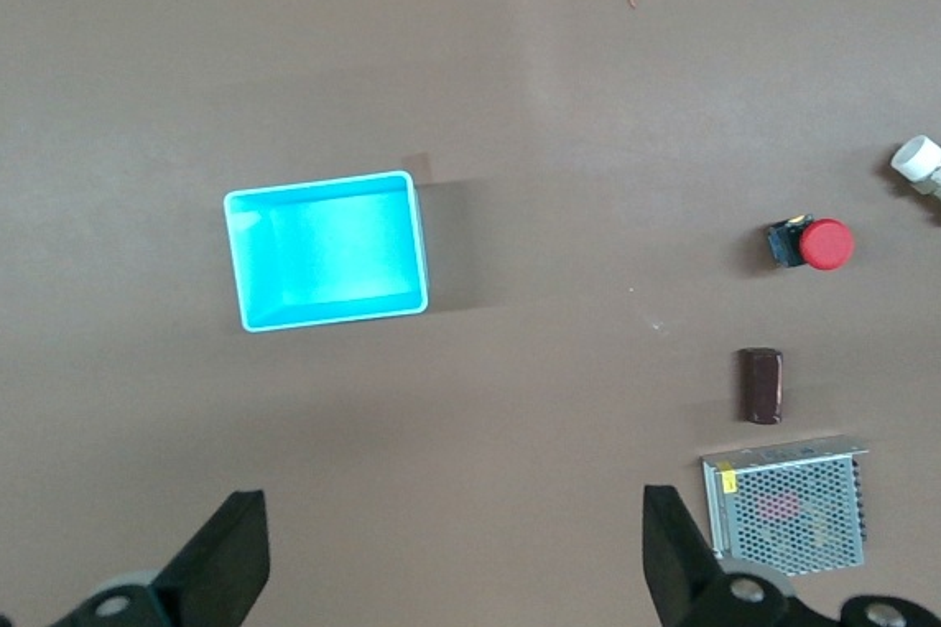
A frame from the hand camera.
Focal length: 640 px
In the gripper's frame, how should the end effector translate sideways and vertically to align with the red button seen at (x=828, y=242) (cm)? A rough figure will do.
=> Go 26 centimetres to the right and 5 centimetres up.
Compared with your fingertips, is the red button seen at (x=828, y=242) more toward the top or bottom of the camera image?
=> The red button seen at (x=828, y=242) is closer to the top edge than the fingertips.
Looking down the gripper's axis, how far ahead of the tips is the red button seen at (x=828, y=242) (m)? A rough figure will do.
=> That'd be 0.32 metres.
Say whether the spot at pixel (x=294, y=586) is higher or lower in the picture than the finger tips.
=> In the picture, the spot at pixel (x=294, y=586) appears lower than the finger tips.
